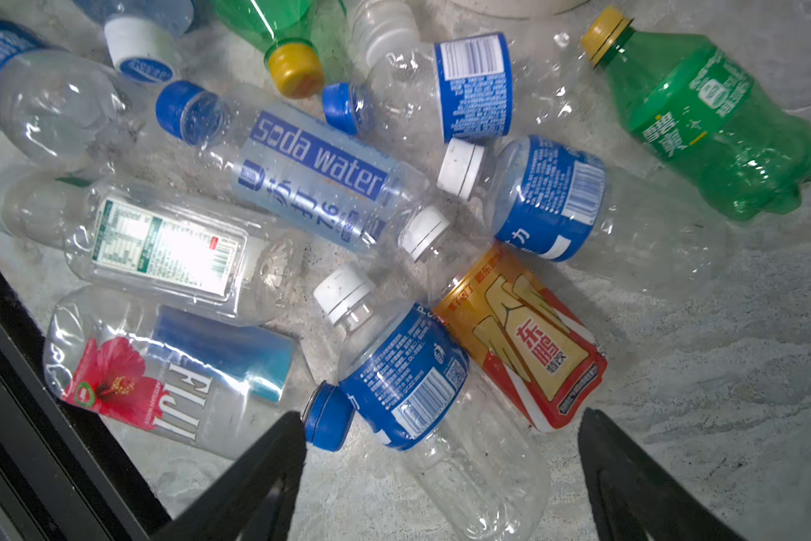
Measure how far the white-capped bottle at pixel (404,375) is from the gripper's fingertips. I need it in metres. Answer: 0.074 metres
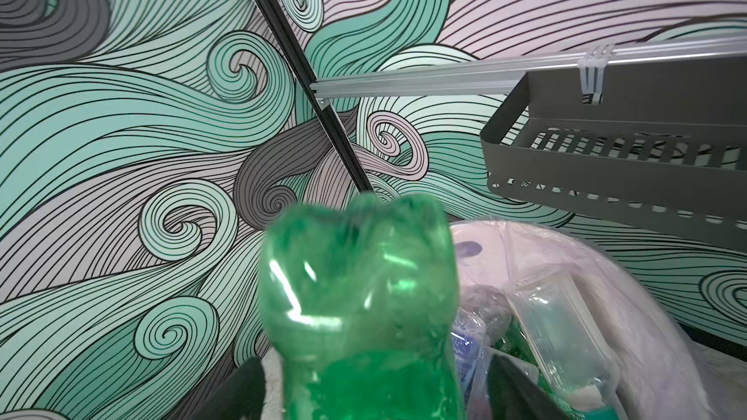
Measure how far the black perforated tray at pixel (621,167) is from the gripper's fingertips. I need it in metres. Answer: 0.214 metres
